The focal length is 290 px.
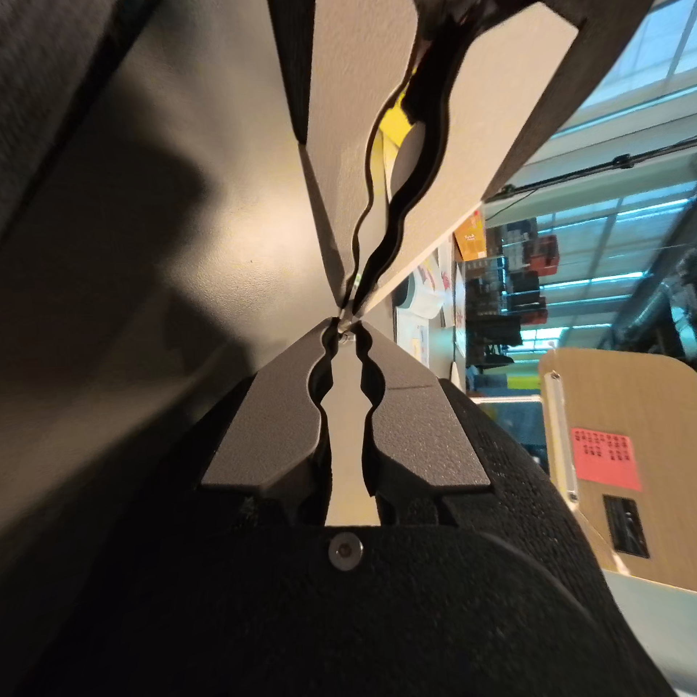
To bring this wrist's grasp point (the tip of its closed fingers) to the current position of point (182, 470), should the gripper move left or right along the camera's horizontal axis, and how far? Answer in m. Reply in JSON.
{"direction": "left", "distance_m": 0.038}

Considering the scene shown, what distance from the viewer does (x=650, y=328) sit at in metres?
4.425

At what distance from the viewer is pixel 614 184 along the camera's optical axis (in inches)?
116.02

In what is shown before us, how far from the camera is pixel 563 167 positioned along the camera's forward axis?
9.813 feet

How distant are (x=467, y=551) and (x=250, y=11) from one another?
0.745 ft

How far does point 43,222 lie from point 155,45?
0.078 meters

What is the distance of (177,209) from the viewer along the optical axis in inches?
4.08

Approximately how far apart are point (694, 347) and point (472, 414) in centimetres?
520.6

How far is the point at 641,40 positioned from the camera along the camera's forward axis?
226.0 centimetres

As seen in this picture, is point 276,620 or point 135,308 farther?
point 135,308

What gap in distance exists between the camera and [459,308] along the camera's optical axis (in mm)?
693

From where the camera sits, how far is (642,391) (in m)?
0.483

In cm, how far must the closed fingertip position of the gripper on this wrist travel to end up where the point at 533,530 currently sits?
11.4

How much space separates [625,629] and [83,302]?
132 mm

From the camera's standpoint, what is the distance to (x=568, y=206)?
3.164 metres

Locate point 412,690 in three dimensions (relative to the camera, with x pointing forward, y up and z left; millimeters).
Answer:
(37, -43, -8)

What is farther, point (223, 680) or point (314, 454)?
point (314, 454)

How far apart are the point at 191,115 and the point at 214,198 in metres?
0.029

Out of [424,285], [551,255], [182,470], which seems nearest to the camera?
[182,470]

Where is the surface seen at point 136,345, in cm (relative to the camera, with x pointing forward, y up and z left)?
(9.0, 0.1, 6.5)

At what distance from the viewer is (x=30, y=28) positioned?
0.072 m

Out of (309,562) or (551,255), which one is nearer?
(309,562)

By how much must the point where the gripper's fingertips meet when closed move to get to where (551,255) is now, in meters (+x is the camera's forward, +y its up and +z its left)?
(3.613, 1.186, -2.616)

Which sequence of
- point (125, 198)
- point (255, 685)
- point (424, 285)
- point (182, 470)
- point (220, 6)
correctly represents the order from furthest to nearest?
point (424, 285), point (220, 6), point (125, 198), point (182, 470), point (255, 685)

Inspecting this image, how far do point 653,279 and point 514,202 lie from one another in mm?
3045

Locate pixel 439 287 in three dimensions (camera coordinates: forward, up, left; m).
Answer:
(0.363, 0.075, -0.112)

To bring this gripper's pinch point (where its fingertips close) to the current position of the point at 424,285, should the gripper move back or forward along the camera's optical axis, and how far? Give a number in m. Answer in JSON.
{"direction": "forward", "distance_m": 0.158}
